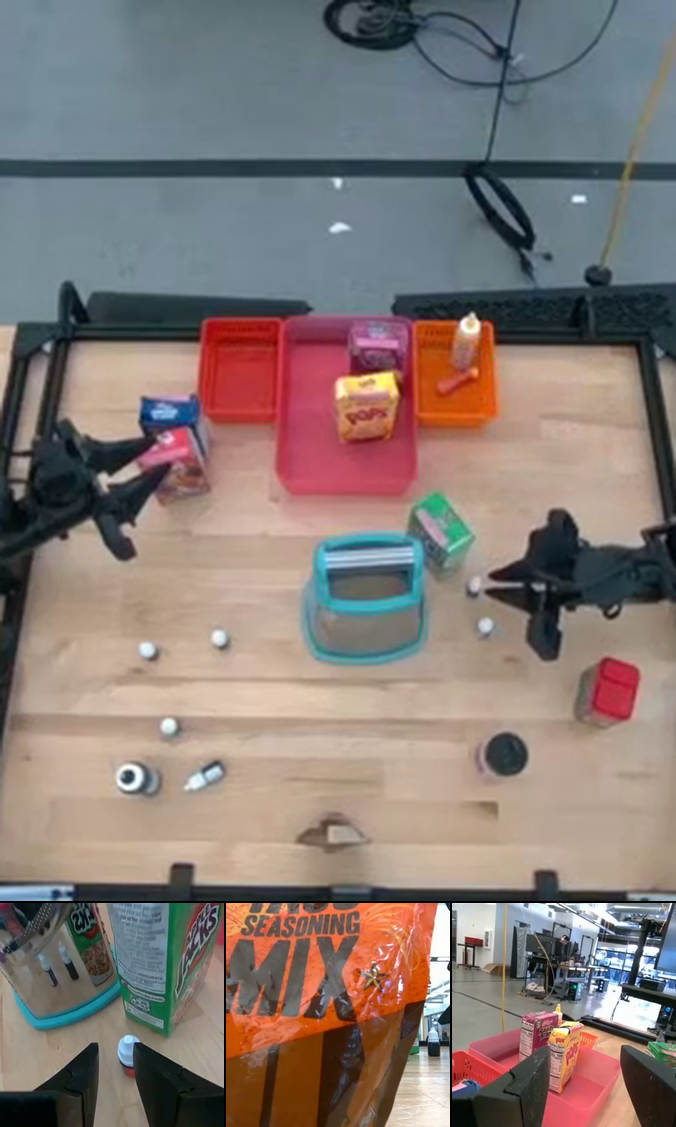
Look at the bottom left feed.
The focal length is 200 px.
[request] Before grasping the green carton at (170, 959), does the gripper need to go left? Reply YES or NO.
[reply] NO
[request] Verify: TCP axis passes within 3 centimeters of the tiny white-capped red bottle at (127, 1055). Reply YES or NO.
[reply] YES
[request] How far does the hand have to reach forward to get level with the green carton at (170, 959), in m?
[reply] 0.008 meters
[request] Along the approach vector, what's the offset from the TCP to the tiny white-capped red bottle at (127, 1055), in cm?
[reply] 1.8 centimeters
